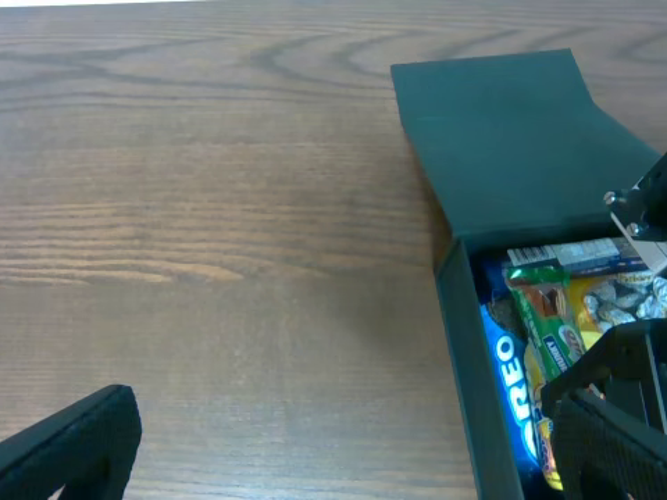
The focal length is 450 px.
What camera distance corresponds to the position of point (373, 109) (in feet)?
1.512

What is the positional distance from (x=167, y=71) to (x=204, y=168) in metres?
0.136

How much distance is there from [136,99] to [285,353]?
0.311 meters

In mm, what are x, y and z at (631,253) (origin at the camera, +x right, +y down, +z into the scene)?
(212, 2, 314)

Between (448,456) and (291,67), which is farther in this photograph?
(291,67)

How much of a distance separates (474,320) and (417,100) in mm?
257

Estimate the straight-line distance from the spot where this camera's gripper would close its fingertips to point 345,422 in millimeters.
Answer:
267

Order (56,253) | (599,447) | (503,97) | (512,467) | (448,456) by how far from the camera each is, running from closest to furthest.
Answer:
(599,447)
(512,467)
(448,456)
(56,253)
(503,97)

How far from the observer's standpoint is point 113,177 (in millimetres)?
435

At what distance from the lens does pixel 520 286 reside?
0.307 m

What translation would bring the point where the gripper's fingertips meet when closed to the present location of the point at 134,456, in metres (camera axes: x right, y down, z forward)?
(-0.043, 0.010, 0.001)

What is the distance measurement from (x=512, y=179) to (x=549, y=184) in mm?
29

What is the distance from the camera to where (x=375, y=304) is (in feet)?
1.245

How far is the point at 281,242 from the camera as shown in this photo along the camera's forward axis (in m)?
0.404

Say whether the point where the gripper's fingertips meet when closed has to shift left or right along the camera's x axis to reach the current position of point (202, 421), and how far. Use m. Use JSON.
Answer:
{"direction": "left", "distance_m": 0.101}

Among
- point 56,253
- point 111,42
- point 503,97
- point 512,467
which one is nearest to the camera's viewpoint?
point 512,467

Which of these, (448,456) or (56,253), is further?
(56,253)

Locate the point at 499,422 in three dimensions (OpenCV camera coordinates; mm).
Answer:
(101, 106, 272)

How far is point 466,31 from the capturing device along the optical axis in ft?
1.646

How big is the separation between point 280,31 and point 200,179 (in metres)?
0.205

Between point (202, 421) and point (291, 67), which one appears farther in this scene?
point (291, 67)

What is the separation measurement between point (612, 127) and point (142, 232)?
0.454 m

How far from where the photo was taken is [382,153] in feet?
1.441

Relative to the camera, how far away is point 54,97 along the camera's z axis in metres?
0.475

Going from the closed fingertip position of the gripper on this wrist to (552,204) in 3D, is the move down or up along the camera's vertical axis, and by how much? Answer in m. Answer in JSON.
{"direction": "up", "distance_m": 0.068}

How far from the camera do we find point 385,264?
39.3 cm

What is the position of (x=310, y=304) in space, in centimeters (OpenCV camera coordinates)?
(-1.9, 4.6, 38.1)
